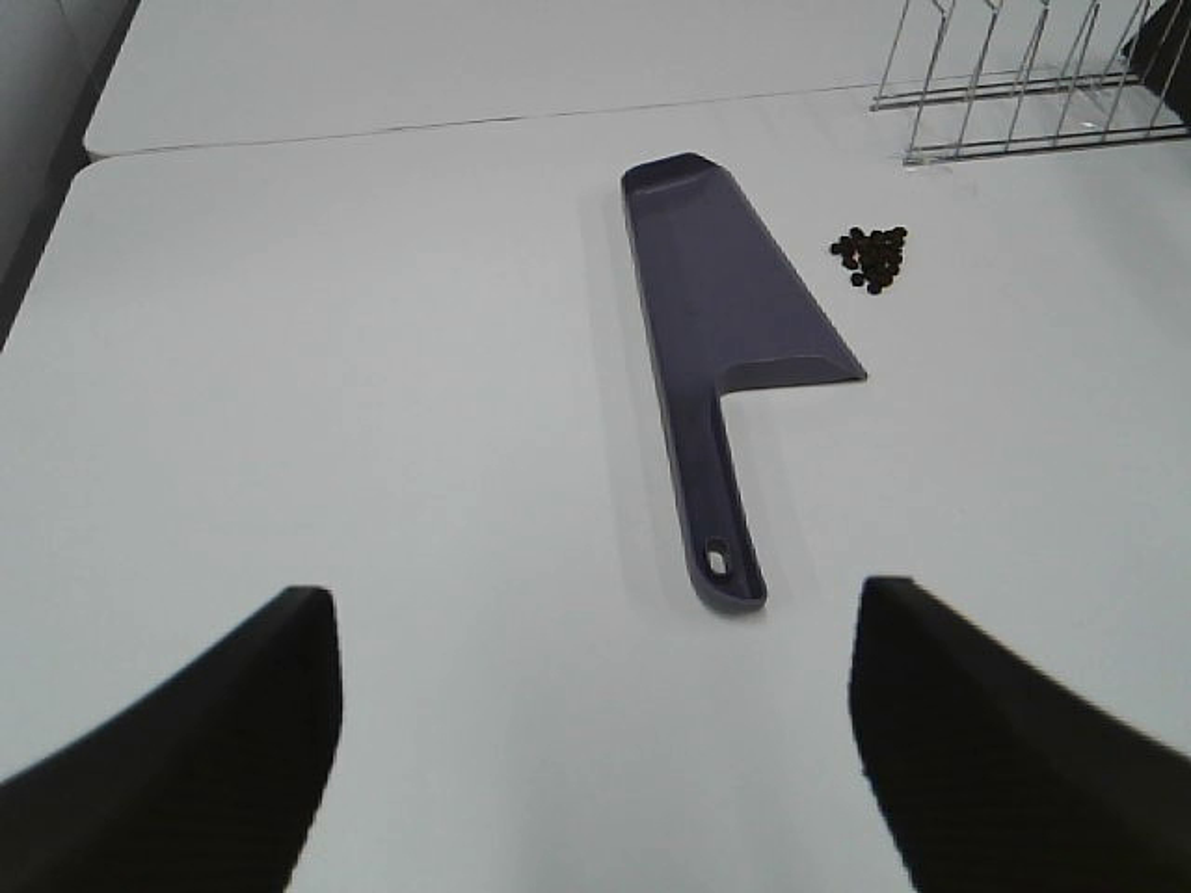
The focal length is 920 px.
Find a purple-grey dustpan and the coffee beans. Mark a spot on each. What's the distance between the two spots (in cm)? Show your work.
Purple-grey dustpan: at (717, 279), depth ≈ 55.1 cm
Coffee beans: at (871, 255), depth ≈ 56.6 cm
Difference in the image plane ≈ 9.8 cm
Depth difference = 56.6 - 55.1 = 1.5 cm
Distance = √(difference in the image plane² + depth difference²) = √(9.8² + 1.5²) = 9.9 cm
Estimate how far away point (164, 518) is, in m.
0.45
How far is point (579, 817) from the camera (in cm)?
34.9
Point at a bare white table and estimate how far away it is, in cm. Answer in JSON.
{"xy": [373, 410], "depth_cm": 49.1}
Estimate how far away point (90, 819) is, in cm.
6.8
